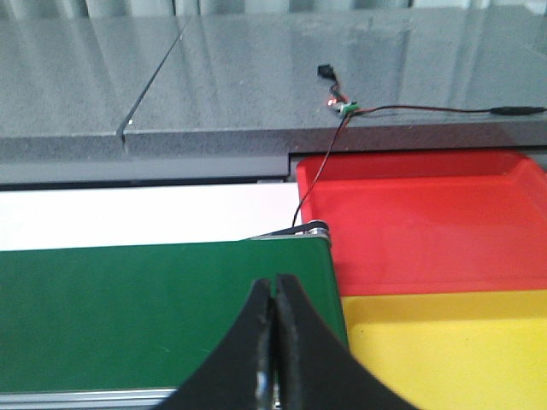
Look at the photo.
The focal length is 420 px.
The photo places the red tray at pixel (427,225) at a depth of 20.8 inches.
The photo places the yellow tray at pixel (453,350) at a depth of 15.3 inches.
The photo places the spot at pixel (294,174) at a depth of 24.4 inches.
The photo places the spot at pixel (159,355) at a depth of 12.7 inches.
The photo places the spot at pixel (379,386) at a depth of 2.6 inches.
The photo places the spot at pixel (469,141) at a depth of 22.3 inches.
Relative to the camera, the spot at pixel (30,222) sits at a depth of 22.2 inches.
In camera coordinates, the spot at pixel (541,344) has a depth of 15.4 inches.
